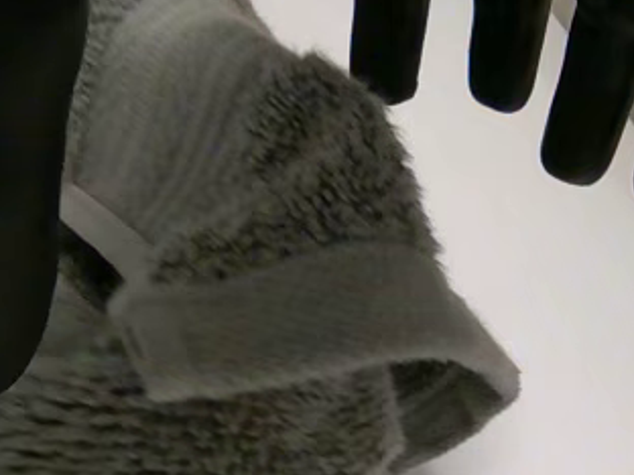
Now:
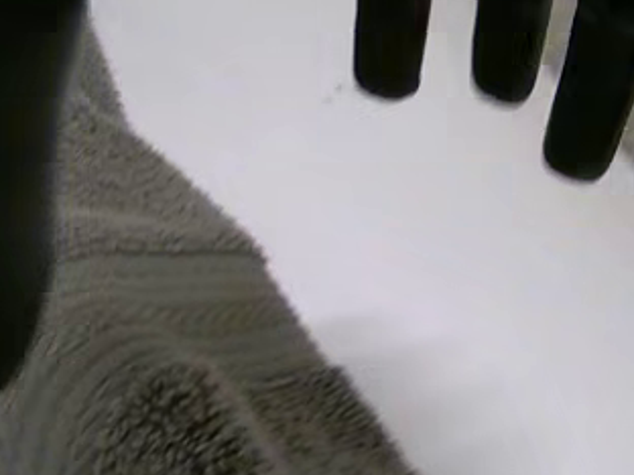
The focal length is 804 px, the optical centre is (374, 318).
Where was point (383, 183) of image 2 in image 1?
[432, 104]
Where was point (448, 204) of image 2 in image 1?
[488, 134]
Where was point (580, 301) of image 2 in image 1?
[597, 242]
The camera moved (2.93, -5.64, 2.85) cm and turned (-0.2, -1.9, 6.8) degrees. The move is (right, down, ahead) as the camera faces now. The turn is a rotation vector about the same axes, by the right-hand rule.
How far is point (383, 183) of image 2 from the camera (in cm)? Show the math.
Same point in image 1: (432, 104)
Lens distortion: small
With the camera's turn undone = (432, 104) rotated by (0.2, 1.9, -6.8) degrees = (433, 94)
Shift in y = 94 − 183 = -89 px
Pixels from centre = 94 − 318 = -224 px
Depth = (focal length × move down − pixels from centre × move ahead) ÷ shift = (804 × (-5.64) − (-224) × 2.85) ÷ (-89) = (-4534.56 − (-638.4)) ÷ (-89) = -3896.16 ÷ (-89) = 43.8 cm
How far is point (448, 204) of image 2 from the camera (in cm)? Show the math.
Same point in image 1: (488, 134)
Lens distortion: small
With the camera's turn undone = (488, 134) rotated by (0.2, 1.9, -6.8) degrees = (492, 116)
Shift in y = 116 − 204 = -88 px
Pixels from centre = 116 − 318 = -202 px
Depth = (focal length × move down − pixels from centre × move ahead) ÷ shift = (804 × (-5.64) − (-202) × 2.85) ÷ (-88) = (-4534.56 − (-575.7)) ÷ (-88) = -3958.86 ÷ (-88) = 45.0 cm
